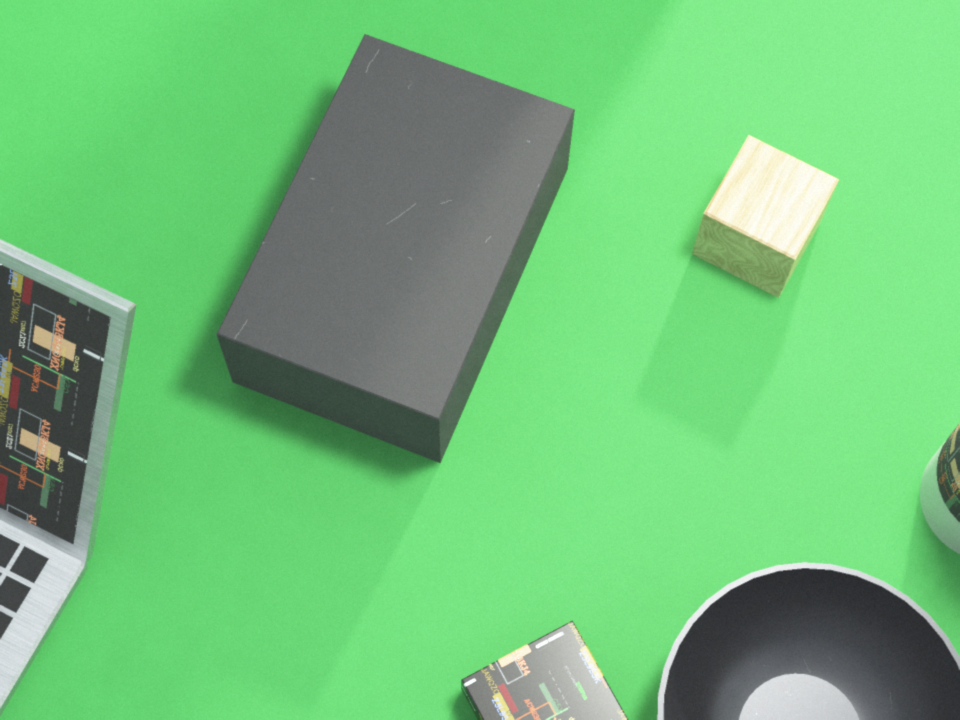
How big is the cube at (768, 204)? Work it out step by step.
Actual size ≈ 8.0 cm
Endpoints: (733, 274), (792, 157)
Size in the image = √((792 − 733)² + (274 − 157)²) = 131 px
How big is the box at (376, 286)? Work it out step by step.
Actual size ≈ 22.0 cm
Endpoints: (321, 416), (469, 71)
Size in the image = √((469 − 321)² + (416 − 71)²) = 375 px
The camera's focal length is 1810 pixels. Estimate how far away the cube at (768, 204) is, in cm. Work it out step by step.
Distance = focal length × actual size ÷ size in the image = 1810 × 8.0 ÷ 131 = 110.5 cm
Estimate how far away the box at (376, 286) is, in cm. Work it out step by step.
Distance = focal length × actual size ÷ size in the image = 1810 × 22.0 ÷ 375 = 106.2 cm
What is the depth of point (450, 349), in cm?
99.9
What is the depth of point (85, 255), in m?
1.103
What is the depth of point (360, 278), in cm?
101.4
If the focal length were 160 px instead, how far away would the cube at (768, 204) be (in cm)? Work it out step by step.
Distance = focal length × actual size ÷ size in the image = 160 × 8.0 ÷ 131 = 9.8 cm
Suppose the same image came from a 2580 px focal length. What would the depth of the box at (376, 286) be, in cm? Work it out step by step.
Distance = focal length × actual size ÷ size in the image = 2580 × 22.0 ÷ 375 = 151.4 cm
